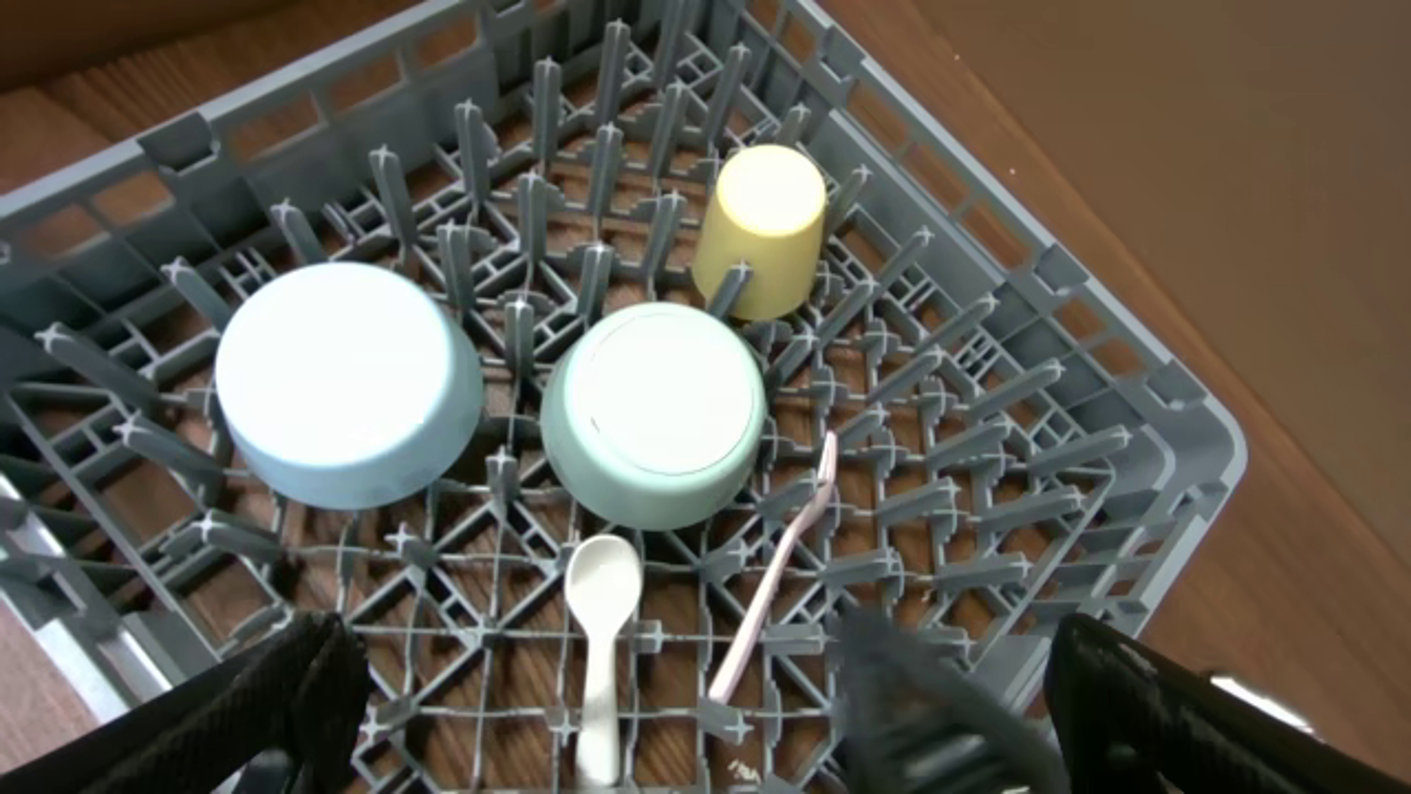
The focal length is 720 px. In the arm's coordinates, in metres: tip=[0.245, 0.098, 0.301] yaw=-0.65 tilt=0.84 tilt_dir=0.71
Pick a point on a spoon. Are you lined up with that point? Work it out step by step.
Spoon: pixel (605, 565)
Where the gripper would land if it went straight down: (573, 659)
Error right in the picture ≈ 0.011 m
Error up in the picture ≈ 0.046 m
Picture right, in the arm's axes = (cos(yaw), sin(yaw)) = (cos(-0.65), sin(-0.65)) = (0.796, -0.605)
Picture up, in the arm's axes = (-sin(yaw), cos(yaw)) = (0.605, 0.796)
Move = error right × picture right + error up × picture up = 0.011 × (0.796, -0.605) + 0.046 × (0.605, 0.796) = (0.037, 0.030) m
Goal = tip + move = (0.245, 0.098) + (0.037, 0.030) = (0.282, 0.128) m
Distance to move = √(0.037² + 0.030²) = 0.048 m
Lined up (within 0.02 m)? 0.048 ≥ 0.02, so no
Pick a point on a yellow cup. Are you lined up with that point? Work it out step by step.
Yellow cup: pixel (761, 228)
Where the gripper would land if it went straight down: (573, 659)
Error right in the picture ≈ 0.075 m
Error up in the picture ≈ 0.209 m
Picture right, in the arm's axes = (cos(yaw), sin(yaw)) = (cos(-0.65), sin(-0.65)) = (0.796, -0.605)
Picture up, in the arm's axes = (-sin(yaw), cos(yaw)) = (0.605, 0.796)
Move = error right × picture right + error up × picture up = 0.075 × (0.796, -0.605) + 0.209 × (0.605, 0.796) = (0.186, 0.121) m
Goal = tip + move = (0.245, 0.098) + (0.186, 0.121) = (0.431, 0.219) m
Distance to move = √(0.186² + 0.121²) = 0.222 m
Lined up (within 0.02 m)? 0.222 ≥ 0.02, so no
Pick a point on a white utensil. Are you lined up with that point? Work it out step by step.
White utensil: pixel (733, 669)
Where the gripper would land if it went straight down: (573, 659)
Error right in the picture ≈ 0.081 m
Error up in the picture ≈ -0.004 m
Picture right, in the arm's axes = (cos(yaw), sin(yaw)) = (cos(-0.65), sin(-0.65)) = (0.796, -0.605)
Picture up, in the arm's axes = (-sin(yaw), cos(yaw)) = (0.605, 0.796)
Move = error right × picture right + error up × picture up = 0.081 × (0.796, -0.605) + (-0.004) × (0.605, 0.796) = (0.062, -0.052) m
Goal = tip + move = (0.245, 0.098) + (0.062, -0.052) = (0.307, 0.046) m
Distance to move = √(0.062² + (-0.052)²) = 0.081 m
Lined up (within 0.02 m)? 0.081 ≥ 0.02, so no
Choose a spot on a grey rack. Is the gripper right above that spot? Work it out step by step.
Grey rack: pixel (993, 371)
Where the gripper would land if it went straight down: (573, 659)
Error right in the picture ≈ 0.268 m
Error up in the picture ≈ 0.186 m
Picture right, in the arm's axes = (cos(yaw), sin(yaw)) = (cos(-0.65), sin(-0.65)) = (0.796, -0.605)
Picture up, in the arm's axes = (-sin(yaw), cos(yaw)) = (0.605, 0.796)
Move = error right × picture right + error up × picture up = 0.268 × (0.796, -0.605) + 0.186 × (0.605, 0.796) = (0.326, -0.014) m
Goal = tip + move = (0.245, 0.098) + (0.326, -0.014) = (0.571, 0.084) m
Distance to move = √(0.326² + (-0.014)²) = 0.326 m
Lined up (within 0.02 m)? 0.326 ≥ 0.02, so no
